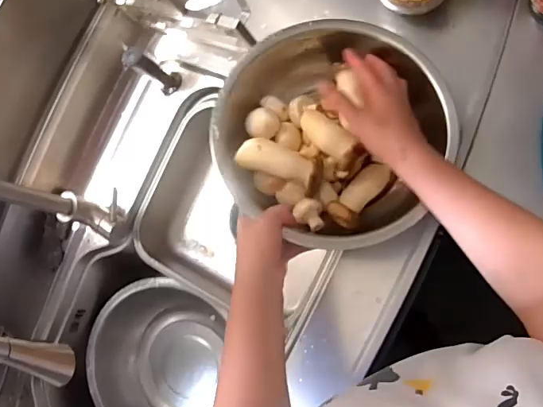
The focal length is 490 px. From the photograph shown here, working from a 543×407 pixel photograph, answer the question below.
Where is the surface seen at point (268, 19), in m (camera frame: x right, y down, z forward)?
(-0.003, -0.288, 0.730)

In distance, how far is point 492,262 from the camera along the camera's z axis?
40.9 cm

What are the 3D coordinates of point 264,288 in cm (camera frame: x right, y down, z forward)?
(-0.7, 8.5, 48.5)

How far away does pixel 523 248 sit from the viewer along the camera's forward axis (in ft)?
1.220

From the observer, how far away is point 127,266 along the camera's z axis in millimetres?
932

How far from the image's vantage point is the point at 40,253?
784 millimetres

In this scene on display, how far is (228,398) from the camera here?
1.503 feet

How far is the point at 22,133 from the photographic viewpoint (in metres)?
0.696

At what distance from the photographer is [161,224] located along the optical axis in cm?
83.7

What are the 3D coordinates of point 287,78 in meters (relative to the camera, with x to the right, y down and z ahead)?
(0.021, -0.162, 0.620)

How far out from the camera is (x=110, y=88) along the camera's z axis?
82.2cm

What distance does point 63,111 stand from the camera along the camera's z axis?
71.9cm
